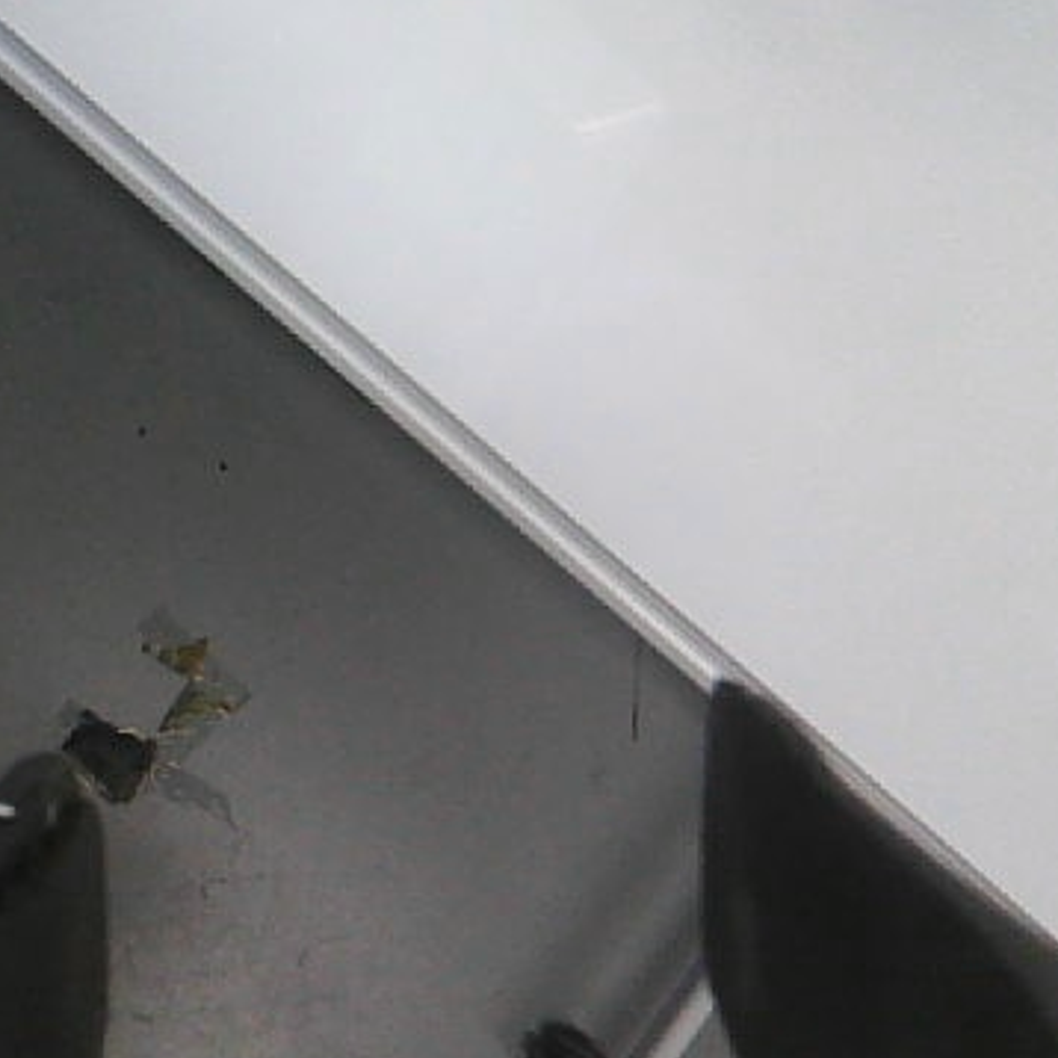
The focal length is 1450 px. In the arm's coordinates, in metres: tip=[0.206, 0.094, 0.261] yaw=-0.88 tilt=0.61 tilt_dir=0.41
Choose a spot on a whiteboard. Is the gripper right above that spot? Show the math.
Whiteboard: at (778, 134)
Where the gripper would land: (159, 807)
Error right in the image ≈ 0.128 m
Error up in the image ≈ 0.156 m
Image right, in the arm's axes = (cos(yaw), sin(yaw)) = (cos(-0.88), sin(-0.88)) = (0.637, -0.771)
Image up, in the arm's axes = (-sin(yaw), cos(yaw)) = (0.771, 0.637)
Move = error right · image right + error up · image up = 0.128 · (0.637, -0.771) + 0.156 · (0.771, 0.637) = (0.202, 0.001) m
Goal = tip + move = (0.206, 0.094) + (0.202, 0.001) = (0.408, 0.095) m
Length of the move = √(0.202² + 0.001²) = 0.202 m
Lined up (within 0.02 m)? 0.202 ≥ 0.02, so no
